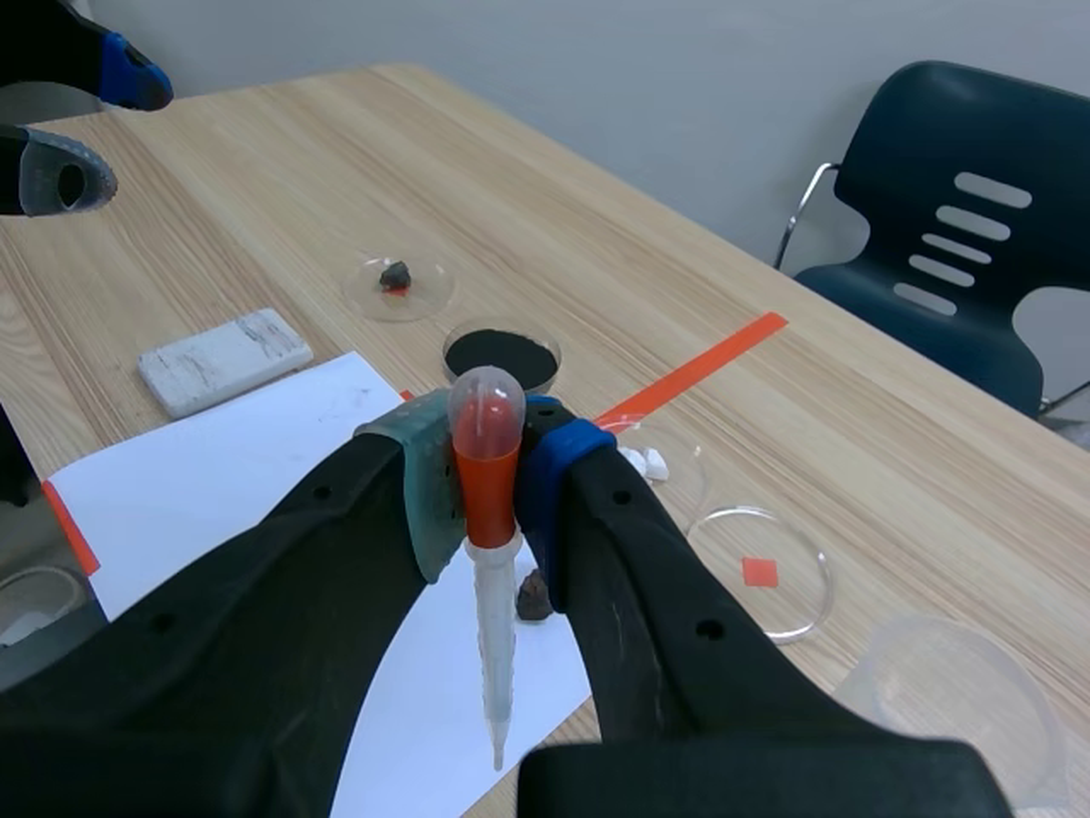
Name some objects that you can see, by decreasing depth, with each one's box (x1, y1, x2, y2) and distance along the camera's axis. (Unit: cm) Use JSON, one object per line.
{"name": "dark blue chair", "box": [775, 61, 1090, 416], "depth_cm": 103.5}
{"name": "clear petri dish", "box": [342, 251, 455, 322], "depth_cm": 57.4}
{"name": "dark rock", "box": [380, 261, 410, 291], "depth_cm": 55.7}
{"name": "clear petri dish", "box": [443, 317, 562, 394], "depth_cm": 53.0}
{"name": "white stone", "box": [642, 448, 669, 482], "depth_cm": 44.7}
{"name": "clear petri dish", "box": [601, 416, 707, 532], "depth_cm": 44.6}
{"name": "clear petri dish", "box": [688, 506, 835, 644], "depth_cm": 40.8}
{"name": "white paper sheet", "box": [51, 354, 589, 818], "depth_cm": 39.2}
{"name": "dark rock", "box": [516, 569, 552, 622], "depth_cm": 36.7}
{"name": "clear petri dish", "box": [835, 615, 1068, 809], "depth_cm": 31.3}

